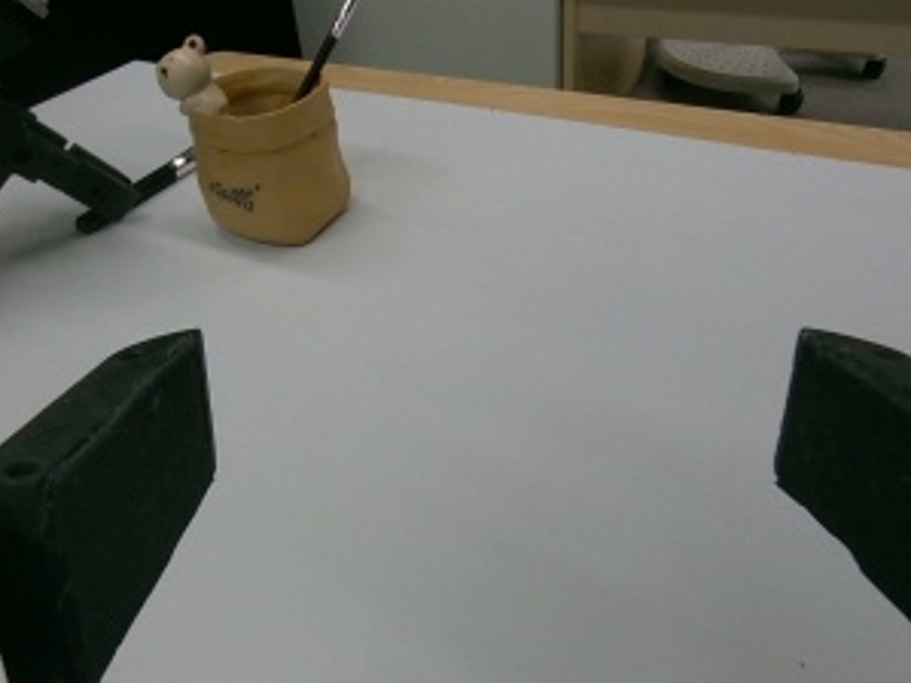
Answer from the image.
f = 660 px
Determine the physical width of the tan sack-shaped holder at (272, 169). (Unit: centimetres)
Roughly 7.3 centimetres.

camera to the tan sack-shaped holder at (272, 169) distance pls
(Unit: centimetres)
I'd estimate 33.7 centimetres.

